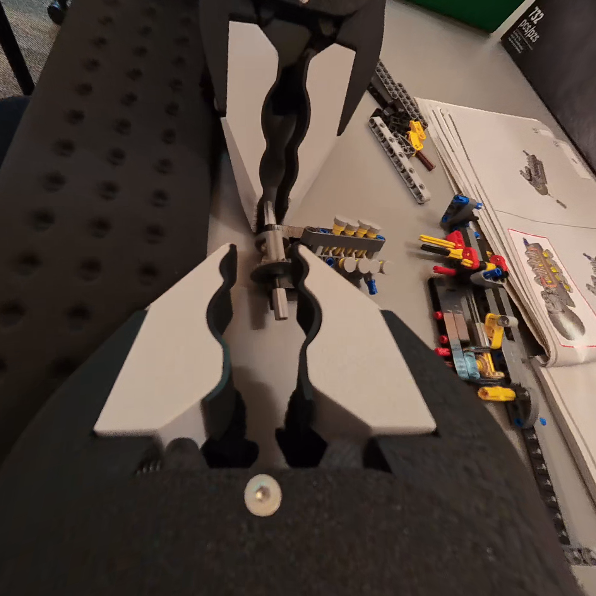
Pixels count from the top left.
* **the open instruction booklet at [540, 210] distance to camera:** 309 millimeters
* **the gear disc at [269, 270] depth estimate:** 161 millimeters
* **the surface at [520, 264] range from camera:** 259 millimeters
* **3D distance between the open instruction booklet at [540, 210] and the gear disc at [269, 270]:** 290 millimeters
